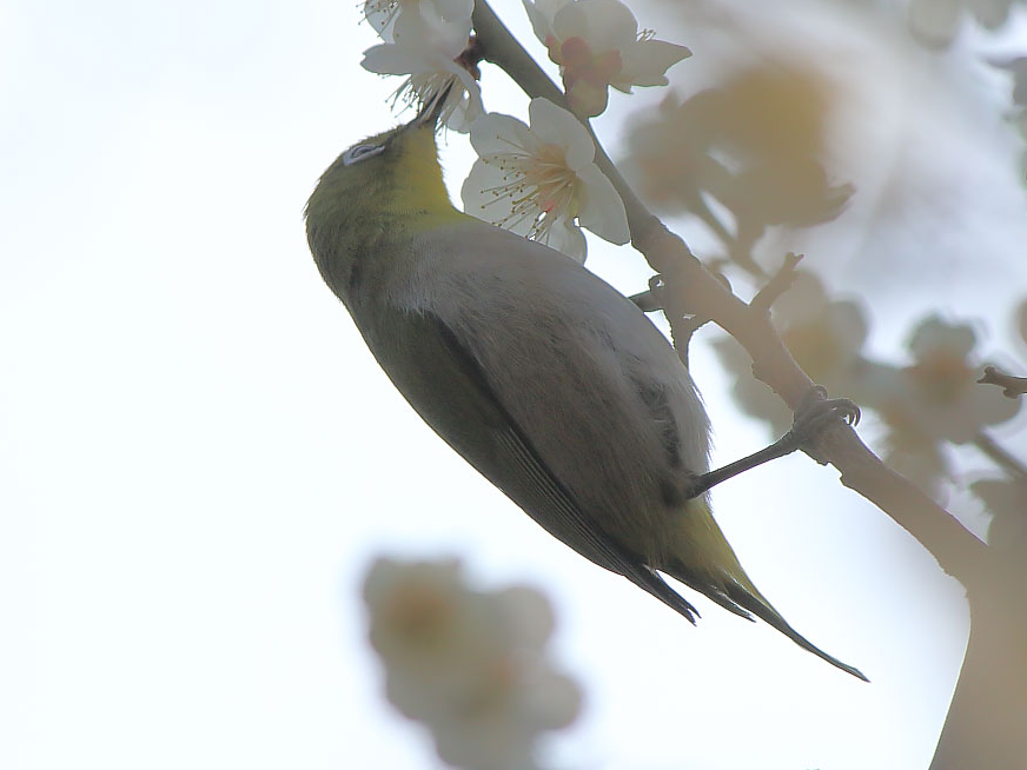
What's the camera depth reading for the bird located at <530, 373>? A rough figure will do.

From the lens, the bird located at <530, 373> is about 18 cm away.

